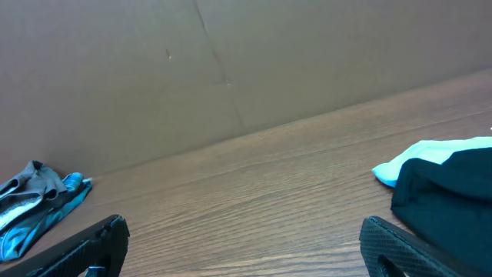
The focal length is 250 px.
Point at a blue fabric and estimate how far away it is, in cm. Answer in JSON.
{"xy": [33, 224], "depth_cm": 51.6}
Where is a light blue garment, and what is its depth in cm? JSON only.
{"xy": [434, 151], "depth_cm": 36.2}
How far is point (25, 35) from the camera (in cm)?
56.4
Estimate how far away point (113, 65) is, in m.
0.589
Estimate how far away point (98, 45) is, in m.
0.569
